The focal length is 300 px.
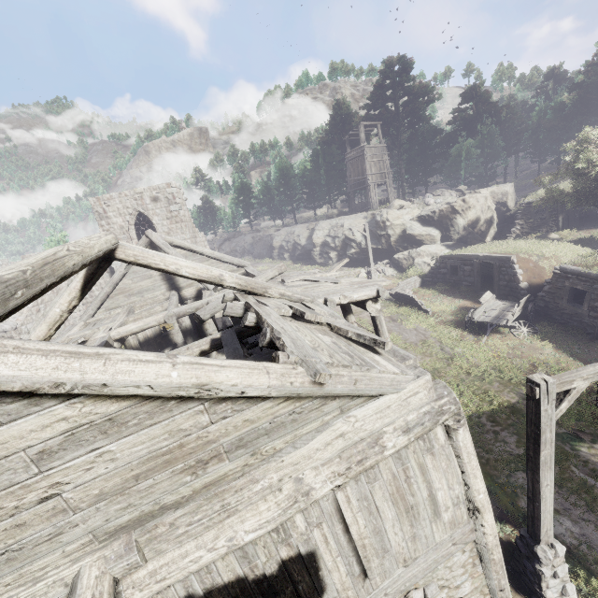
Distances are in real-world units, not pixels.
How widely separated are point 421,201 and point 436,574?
93.4 feet

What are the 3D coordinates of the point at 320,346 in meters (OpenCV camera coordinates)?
(0.31, 0.70, 4.46)

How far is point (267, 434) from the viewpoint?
359 cm

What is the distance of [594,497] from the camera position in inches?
289

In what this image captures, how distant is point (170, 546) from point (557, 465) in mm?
10032

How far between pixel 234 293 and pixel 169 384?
495 centimetres

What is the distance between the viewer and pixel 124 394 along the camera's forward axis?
271 cm

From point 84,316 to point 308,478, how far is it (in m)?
15.2

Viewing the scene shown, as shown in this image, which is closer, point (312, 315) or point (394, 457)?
point (394, 457)

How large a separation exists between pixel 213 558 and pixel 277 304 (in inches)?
165

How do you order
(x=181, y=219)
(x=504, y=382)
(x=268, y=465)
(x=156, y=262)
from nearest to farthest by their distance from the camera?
(x=268, y=465), (x=156, y=262), (x=504, y=382), (x=181, y=219)

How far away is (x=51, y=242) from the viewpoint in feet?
106

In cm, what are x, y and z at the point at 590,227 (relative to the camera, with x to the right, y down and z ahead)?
(2207, -542, 2267)

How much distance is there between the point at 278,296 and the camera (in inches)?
318

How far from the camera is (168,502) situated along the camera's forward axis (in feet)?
11.0

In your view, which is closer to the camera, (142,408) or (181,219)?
(142,408)

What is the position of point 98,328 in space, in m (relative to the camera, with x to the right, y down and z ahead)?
(-8.52, 1.25, 12.71)

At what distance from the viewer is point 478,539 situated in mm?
5121

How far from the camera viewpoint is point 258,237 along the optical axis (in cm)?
4853

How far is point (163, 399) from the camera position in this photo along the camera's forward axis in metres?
2.97

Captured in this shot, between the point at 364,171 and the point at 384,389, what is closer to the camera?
the point at 384,389

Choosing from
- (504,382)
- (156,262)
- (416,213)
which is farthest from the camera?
(416,213)

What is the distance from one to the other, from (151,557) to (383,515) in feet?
9.89
